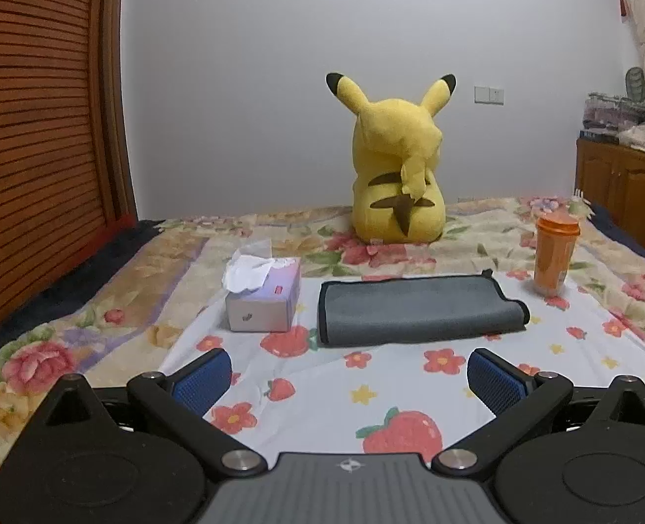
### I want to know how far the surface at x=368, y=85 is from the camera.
5.5 ft

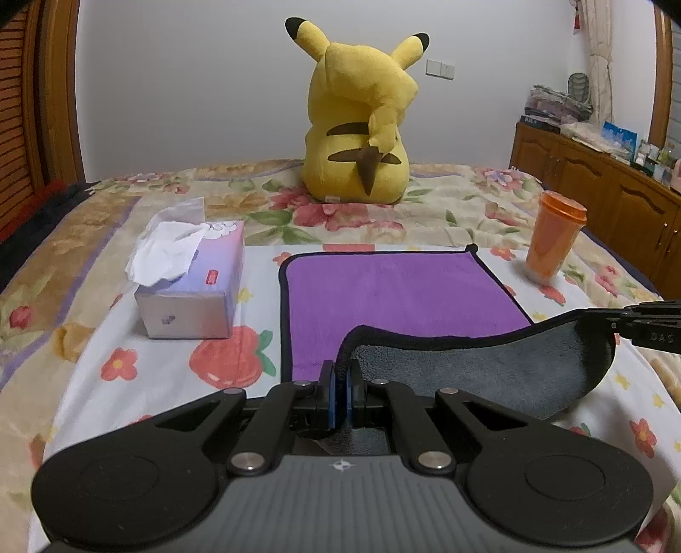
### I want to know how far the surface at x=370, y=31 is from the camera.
3.9 ft

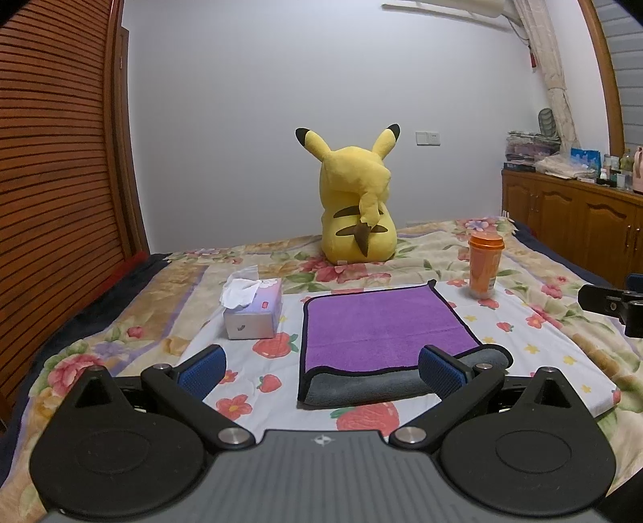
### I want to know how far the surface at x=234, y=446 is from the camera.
0.2 ft

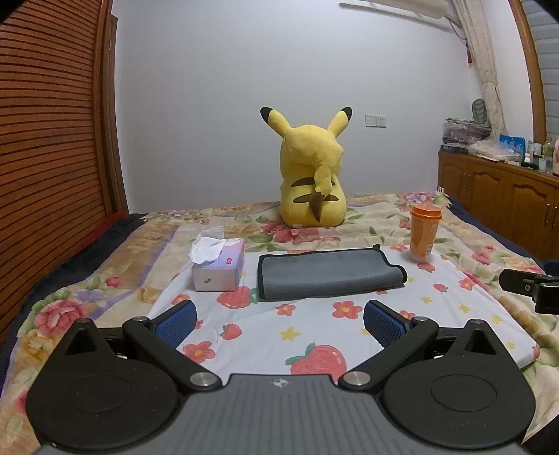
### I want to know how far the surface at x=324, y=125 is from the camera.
5.7 ft

